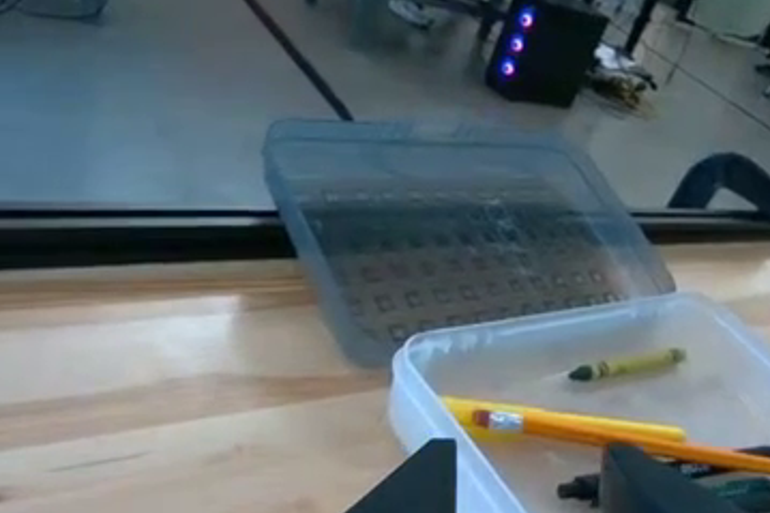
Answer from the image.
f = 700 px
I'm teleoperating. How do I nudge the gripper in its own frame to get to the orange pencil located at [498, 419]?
Left by 0.2 cm; down by 6.6 cm; forward by 16.4 cm
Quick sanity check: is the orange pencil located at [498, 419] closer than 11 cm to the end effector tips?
No
